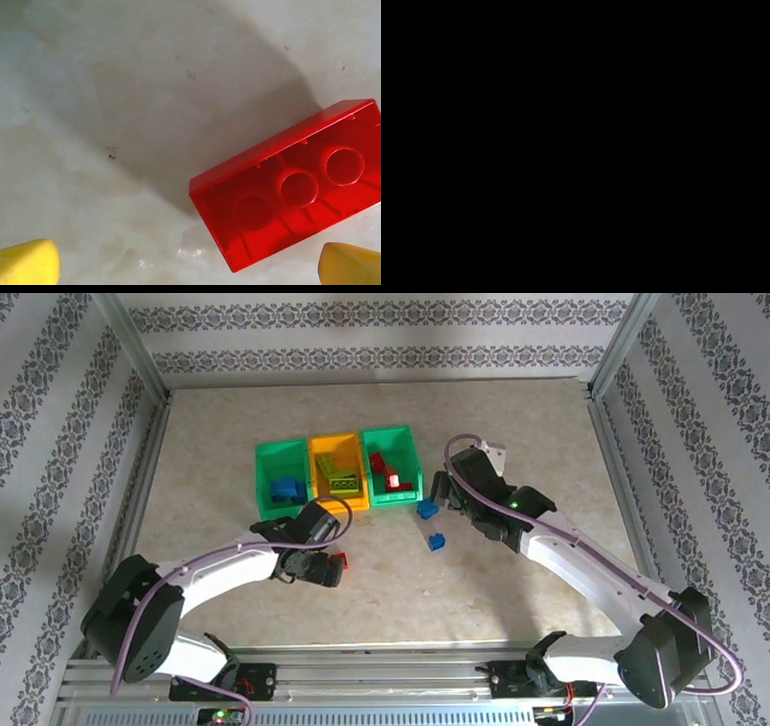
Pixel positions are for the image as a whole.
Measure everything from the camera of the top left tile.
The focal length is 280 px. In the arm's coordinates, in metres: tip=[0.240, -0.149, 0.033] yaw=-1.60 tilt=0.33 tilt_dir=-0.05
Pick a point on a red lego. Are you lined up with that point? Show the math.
Red lego: pixel (299, 187)
Where the gripper would land: (188, 230)
Gap right in the picture ~ 0.036 m
Gap up in the picture ~ 0.023 m
Picture right, in the arm's axes = (cos(yaw), sin(yaw)) = (cos(-1.60), sin(-1.60)) = (-0.029, -1.000)
Picture up, in the arm's axes = (-sin(yaw), cos(yaw)) = (1.000, -0.029)
Move = gap right * picture right + gap up * picture up = 0.036 * (-0.029, -1.000) + 0.023 * (1.000, -0.029) = (0.022, -0.037) m
Target = tip + move = (0.240, -0.149) + (0.022, -0.037) = (0.262, -0.186) m
Distance to move = sqrt(0.022**2 + (-0.037)**2) = 0.043 m
Lined up (within 0.02 m)? 0.043 >= 0.02, so no
